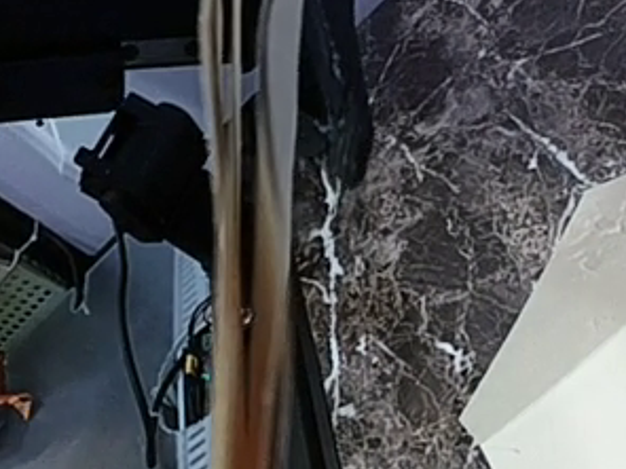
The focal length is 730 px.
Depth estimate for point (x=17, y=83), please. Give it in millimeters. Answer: 185
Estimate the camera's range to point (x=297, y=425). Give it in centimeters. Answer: 42.0
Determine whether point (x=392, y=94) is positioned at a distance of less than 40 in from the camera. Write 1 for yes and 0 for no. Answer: 1
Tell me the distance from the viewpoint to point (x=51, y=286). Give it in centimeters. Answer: 79.4
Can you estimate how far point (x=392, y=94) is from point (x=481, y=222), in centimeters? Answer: 17.7
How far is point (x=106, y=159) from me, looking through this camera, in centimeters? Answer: 47.2
